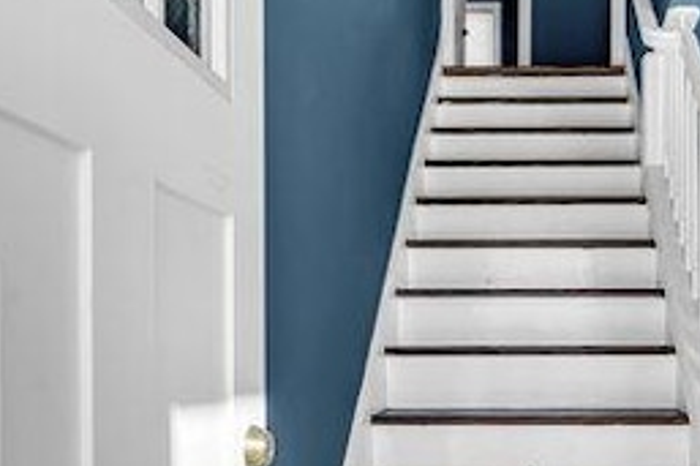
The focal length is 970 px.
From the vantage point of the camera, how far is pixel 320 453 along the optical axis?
2043mm

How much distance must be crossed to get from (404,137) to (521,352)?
3.27ft

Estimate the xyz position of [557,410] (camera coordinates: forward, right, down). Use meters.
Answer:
(2.59, 0.56, 0.48)

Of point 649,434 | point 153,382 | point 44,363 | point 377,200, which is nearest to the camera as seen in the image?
point 44,363

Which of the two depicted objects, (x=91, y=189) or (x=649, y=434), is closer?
(x=91, y=189)

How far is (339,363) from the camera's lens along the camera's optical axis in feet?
7.39

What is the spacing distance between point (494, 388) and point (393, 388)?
28cm

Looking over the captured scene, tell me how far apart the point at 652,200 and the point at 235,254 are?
2.41 m

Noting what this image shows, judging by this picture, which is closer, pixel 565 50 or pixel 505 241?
pixel 505 241

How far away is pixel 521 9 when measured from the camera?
631 centimetres

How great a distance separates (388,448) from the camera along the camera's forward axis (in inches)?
97.6

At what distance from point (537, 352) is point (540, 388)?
0.10 m

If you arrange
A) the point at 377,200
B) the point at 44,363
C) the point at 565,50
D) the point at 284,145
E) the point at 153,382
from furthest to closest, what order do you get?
1. the point at 565,50
2. the point at 377,200
3. the point at 284,145
4. the point at 153,382
5. the point at 44,363

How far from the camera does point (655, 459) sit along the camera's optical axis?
234 cm

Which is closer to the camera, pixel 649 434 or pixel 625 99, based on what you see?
pixel 649 434

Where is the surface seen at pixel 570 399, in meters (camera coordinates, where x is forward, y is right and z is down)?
(2.63, 0.61, 0.46)

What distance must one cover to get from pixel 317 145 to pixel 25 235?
1356 mm

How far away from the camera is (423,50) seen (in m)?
3.92

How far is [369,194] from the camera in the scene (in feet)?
8.77

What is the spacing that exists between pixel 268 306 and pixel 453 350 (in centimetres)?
109

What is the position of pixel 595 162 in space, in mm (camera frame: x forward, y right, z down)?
(3742, 955, -280)

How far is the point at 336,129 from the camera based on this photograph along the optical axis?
2286mm

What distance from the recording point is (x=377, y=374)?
2.61 meters
